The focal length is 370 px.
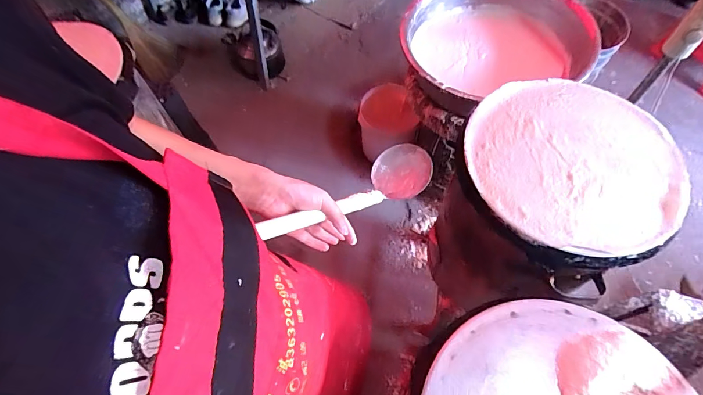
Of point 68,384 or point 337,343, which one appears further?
point 337,343

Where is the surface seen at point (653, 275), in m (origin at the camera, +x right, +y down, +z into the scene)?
(1.196, 0.307, 1.475)

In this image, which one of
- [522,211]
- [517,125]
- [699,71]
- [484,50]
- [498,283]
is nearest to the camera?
[522,211]

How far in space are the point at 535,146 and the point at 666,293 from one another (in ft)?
2.013

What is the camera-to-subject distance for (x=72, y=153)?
206 millimetres

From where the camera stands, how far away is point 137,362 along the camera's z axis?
9.38 inches

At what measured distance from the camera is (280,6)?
227.0 cm

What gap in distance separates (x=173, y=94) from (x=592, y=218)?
4.078ft

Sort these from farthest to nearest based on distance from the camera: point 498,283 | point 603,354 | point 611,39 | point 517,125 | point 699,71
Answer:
point 699,71
point 611,39
point 498,283
point 517,125
point 603,354

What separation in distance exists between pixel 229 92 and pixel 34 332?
2.021 metres

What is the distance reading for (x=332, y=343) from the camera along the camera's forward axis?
0.626 metres

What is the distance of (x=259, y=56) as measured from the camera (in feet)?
6.264

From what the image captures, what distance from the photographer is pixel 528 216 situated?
619mm

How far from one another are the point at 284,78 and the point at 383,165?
1647mm

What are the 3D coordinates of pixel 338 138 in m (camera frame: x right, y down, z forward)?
(-0.065, -0.293, 1.856)

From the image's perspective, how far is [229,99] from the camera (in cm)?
202.9

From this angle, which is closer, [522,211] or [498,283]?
[522,211]

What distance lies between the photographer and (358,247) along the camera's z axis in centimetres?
153.7

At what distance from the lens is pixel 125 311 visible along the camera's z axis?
231 millimetres

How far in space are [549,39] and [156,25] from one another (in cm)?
220.8

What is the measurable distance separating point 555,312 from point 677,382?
164 mm

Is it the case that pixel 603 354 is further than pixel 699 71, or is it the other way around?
pixel 699 71

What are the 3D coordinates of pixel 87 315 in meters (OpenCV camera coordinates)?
(-0.148, 0.066, 0.209)
